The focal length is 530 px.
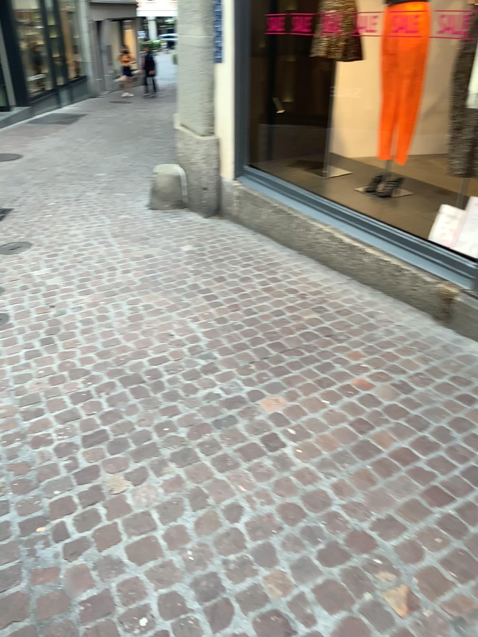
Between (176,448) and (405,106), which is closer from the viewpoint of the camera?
(176,448)

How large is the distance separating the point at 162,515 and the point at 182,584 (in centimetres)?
29

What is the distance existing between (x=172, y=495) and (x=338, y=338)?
4.40 feet

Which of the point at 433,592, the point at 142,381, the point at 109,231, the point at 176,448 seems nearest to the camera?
the point at 433,592

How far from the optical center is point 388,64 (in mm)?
3514

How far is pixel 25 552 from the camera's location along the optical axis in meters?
1.72

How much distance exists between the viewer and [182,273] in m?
3.78

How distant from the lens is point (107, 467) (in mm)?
2047

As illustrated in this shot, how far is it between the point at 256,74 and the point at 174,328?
8.32 feet

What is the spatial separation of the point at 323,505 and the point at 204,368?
1.03 m

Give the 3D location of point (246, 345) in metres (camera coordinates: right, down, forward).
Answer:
(0.05, 0.18, 2.85)

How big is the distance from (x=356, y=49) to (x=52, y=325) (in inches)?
115

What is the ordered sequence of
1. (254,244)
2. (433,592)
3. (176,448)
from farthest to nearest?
(254,244), (176,448), (433,592)

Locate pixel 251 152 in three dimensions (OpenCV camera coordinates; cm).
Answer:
(12, -142, 469)

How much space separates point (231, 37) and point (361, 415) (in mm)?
3324

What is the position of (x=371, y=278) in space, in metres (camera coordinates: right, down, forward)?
(0.85, -0.21, 3.38)

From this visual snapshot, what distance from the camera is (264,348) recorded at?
281cm

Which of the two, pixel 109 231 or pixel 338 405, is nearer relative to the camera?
pixel 338 405

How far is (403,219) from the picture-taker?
3.46 meters

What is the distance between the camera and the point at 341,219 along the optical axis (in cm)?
367

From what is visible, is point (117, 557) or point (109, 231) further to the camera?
point (109, 231)

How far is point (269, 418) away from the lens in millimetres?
2293

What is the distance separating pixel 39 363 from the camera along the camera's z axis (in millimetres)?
2777
